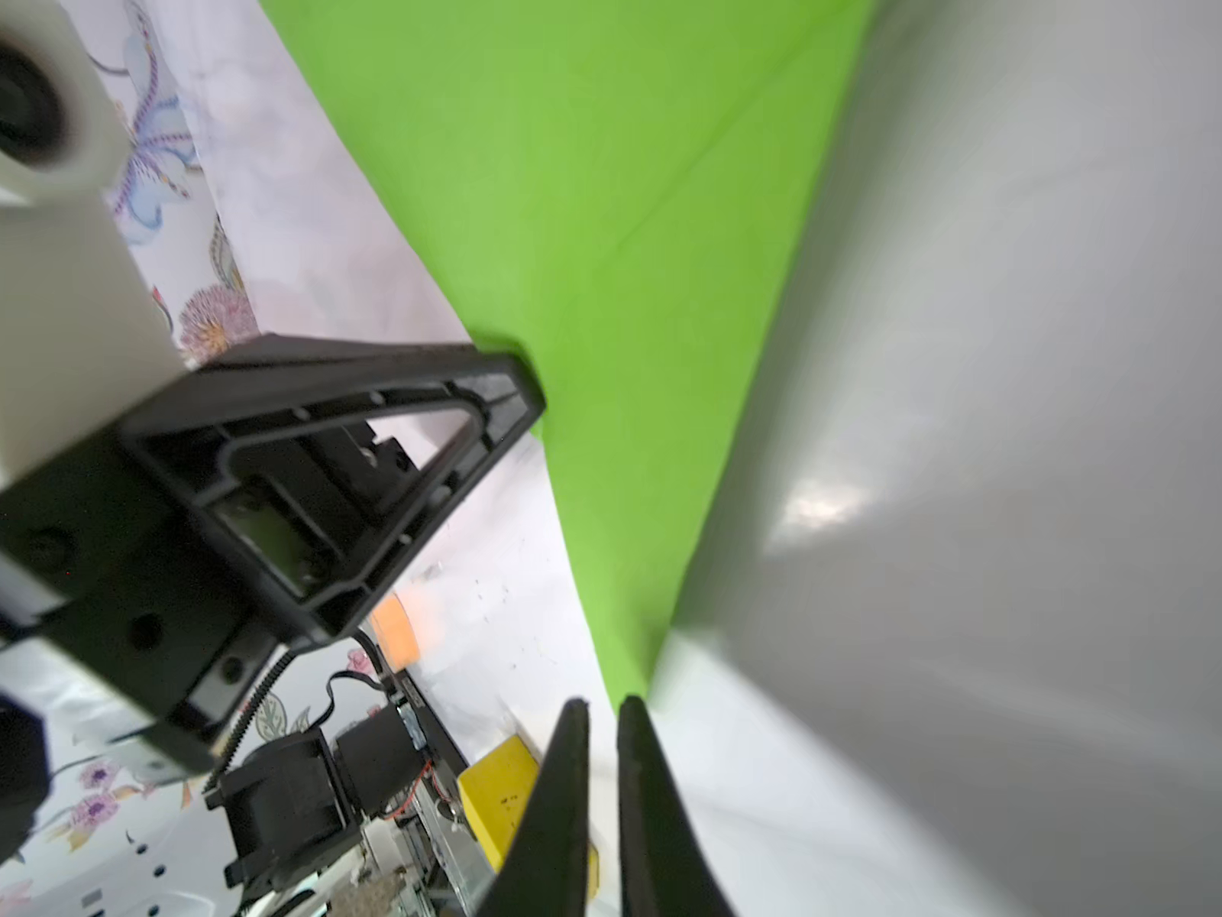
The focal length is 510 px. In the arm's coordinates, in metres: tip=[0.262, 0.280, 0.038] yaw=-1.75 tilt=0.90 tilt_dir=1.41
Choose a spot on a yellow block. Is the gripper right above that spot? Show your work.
Yellow block: at (496, 785)
Spot straight below the gripper: (686, 651)
Gap right in the image ≈ -0.078 m
Gap up in the image ≈ -0.133 m
Image right, in the arm's axes = (cos(yaw), sin(yaw)) = (cos(-1.75), sin(-1.75)) = (-0.178, -0.984)
Image up, in the arm's axes = (-sin(yaw), cos(yaw)) = (0.984, -0.178)
Move = gap right × image right + gap up × image up = -0.078 × (-0.178, -0.984) + (-0.133) × (0.984, -0.178) = (-0.117, 0.100) m
Goal = tip + move = (0.262, 0.280) + (-0.117, 0.100) = (0.145, 0.380) m
Length of the move = √((-0.117)² + 0.100²) = 0.154 m
Lined up (within 0.02 m)? 0.154 ≥ 0.02, so no
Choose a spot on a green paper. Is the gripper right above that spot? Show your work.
Green paper: at (588, 150)
Spot straight below the gripper: (686, 651)
Gap right in the image ≈ -0.010 m
Gap up in the image ≈ 0.089 m
Image right, in the arm's axes = (cos(yaw), sin(yaw)) = (cos(-1.75), sin(-1.75)) = (-0.178, -0.984)
Image up, in the arm's axes = (-sin(yaw), cos(yaw)) = (0.984, -0.178)
Move = gap right × image right + gap up × image up = -0.010 × (-0.178, -0.984) + 0.089 × (0.984, -0.178) = (0.089, -0.006) m
Goal = tip + move = (0.262, 0.280) + (0.089, -0.006) = (0.351, 0.274) m
Length of the move = √(0.089² + (-0.006)²) = 0.089 m
Lined up (within 0.02 m)? 0.089 ≥ 0.02, so no
